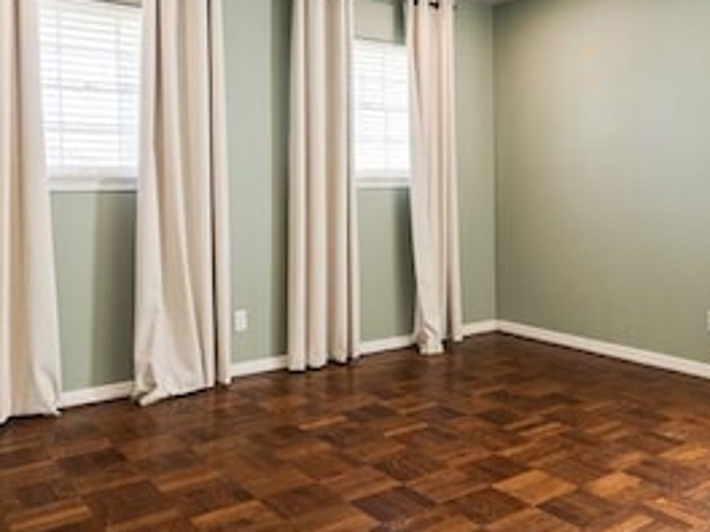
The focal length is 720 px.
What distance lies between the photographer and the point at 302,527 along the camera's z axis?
2.48 metres

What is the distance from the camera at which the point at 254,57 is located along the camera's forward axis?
4370mm

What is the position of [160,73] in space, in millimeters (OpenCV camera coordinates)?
(-977, -1026, 3960)

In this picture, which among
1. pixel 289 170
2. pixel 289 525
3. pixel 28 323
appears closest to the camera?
pixel 289 525

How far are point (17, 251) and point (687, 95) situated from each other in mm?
3608

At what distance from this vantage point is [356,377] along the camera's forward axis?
431cm

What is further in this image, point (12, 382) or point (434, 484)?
point (12, 382)

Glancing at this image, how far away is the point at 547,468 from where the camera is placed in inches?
110

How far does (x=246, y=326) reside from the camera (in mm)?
4485

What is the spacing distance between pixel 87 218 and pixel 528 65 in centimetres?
301

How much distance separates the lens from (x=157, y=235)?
13.2 ft

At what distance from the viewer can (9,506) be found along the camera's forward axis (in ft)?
9.39

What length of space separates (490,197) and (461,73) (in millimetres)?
961

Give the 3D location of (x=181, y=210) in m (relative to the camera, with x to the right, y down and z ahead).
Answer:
(-0.87, -0.31, 4.06)

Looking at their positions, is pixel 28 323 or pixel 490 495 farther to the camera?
pixel 28 323

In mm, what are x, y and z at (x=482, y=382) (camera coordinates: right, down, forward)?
(746, 643, 4079)

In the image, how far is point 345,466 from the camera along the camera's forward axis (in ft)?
9.79

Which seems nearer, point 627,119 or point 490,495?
point 490,495

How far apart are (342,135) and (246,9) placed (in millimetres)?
924

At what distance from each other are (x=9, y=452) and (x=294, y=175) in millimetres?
1933

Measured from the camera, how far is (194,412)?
3.85 meters

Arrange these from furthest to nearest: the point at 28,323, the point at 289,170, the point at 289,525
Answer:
1. the point at 289,170
2. the point at 28,323
3. the point at 289,525

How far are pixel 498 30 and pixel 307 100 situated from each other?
5.85ft
